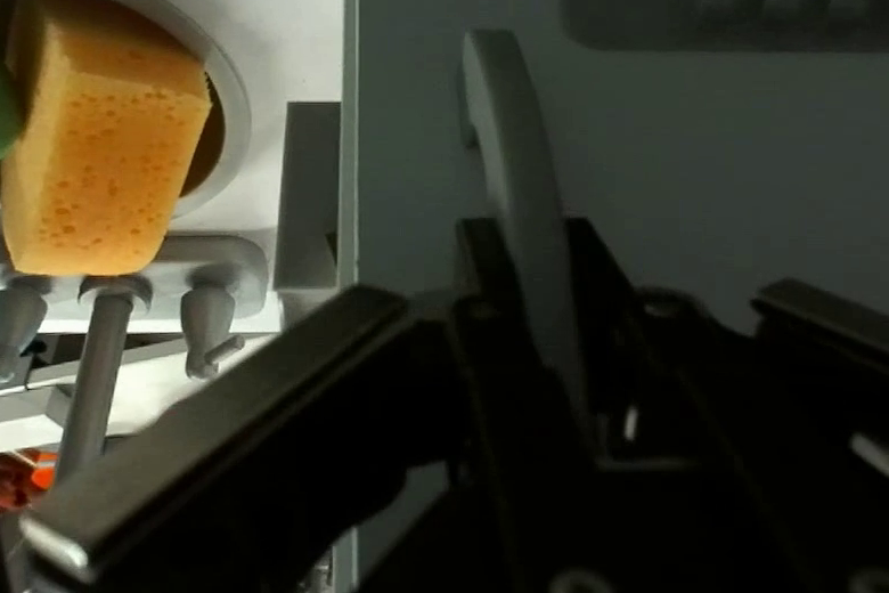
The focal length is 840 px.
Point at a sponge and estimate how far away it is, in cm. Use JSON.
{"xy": [96, 163], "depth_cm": 33.2}
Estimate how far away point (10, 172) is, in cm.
36.6
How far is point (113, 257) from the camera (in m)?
0.36
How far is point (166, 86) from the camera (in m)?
0.32
